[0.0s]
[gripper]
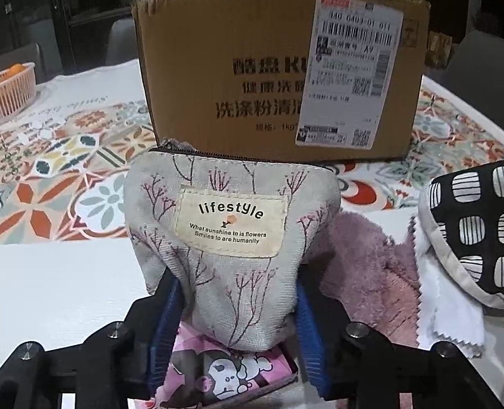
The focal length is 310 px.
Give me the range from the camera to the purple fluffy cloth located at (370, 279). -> 14.0 cm.
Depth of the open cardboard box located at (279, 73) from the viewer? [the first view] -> 21.1 cm.
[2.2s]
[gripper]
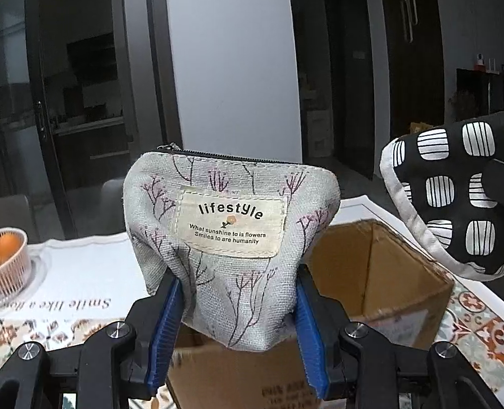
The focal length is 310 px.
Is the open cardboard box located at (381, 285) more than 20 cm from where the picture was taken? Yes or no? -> Yes.
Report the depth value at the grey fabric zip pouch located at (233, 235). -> 12.1 cm.
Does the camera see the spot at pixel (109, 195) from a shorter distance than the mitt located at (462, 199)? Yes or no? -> No.
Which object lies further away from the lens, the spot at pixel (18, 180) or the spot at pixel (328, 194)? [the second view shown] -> The spot at pixel (18, 180).
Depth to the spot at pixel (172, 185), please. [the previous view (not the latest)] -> 12.9 cm.
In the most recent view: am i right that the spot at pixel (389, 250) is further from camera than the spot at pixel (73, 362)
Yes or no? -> Yes.
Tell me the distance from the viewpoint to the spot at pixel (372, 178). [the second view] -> 285.8 cm.
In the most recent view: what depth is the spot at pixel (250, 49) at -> 130.1 cm.
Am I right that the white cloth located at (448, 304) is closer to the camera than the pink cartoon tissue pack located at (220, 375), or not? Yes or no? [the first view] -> No.
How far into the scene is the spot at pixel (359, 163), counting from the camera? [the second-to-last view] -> 27.3 cm.
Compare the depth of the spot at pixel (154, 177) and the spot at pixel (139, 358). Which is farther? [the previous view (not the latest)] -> The spot at pixel (154, 177).
